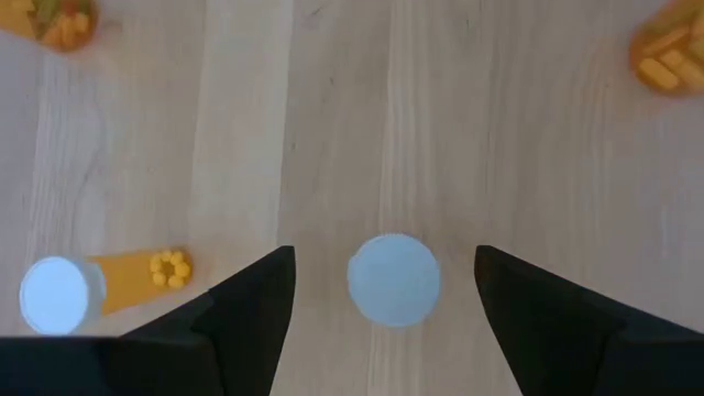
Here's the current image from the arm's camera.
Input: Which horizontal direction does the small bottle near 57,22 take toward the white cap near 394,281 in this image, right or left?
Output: right
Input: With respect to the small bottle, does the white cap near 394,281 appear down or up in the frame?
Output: down
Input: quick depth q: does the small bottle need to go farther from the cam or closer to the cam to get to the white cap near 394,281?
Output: closer
